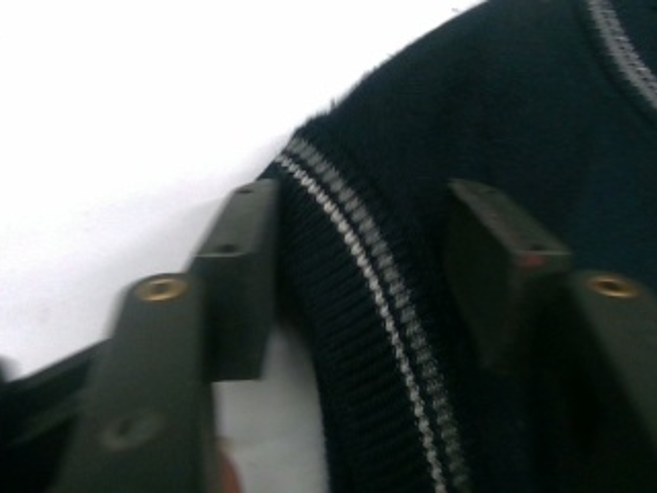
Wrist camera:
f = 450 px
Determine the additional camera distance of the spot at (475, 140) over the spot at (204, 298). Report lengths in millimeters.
Looks like 49 mm.

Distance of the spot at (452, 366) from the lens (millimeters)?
Maybe 94 mm.

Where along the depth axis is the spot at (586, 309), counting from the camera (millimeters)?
The spot at (586, 309) sits about 70 mm away.

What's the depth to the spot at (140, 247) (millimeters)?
It's 118 mm away.

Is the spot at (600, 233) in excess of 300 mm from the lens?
no

